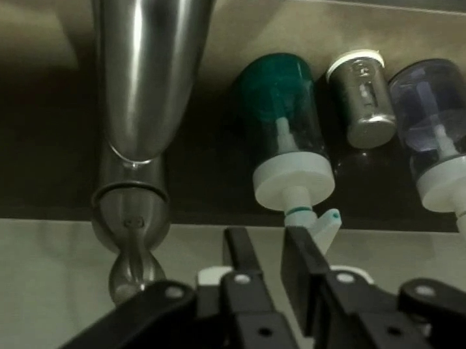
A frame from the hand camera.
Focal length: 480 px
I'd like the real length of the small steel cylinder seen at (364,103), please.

roughly 8.1 centimetres

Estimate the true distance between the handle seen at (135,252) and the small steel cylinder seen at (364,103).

roughly 22.1 centimetres

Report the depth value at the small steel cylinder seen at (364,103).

roughly 36.7 centimetres

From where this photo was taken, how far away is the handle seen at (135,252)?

roughly 26.8 centimetres

